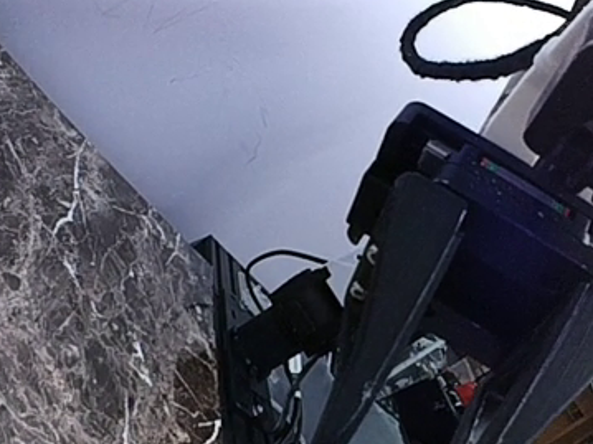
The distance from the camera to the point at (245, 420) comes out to 55.2 centimetres.
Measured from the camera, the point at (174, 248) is 66.8 centimetres away.
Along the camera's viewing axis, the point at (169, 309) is 56.7 centimetres out.
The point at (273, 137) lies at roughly 74.5 centimetres from the camera.
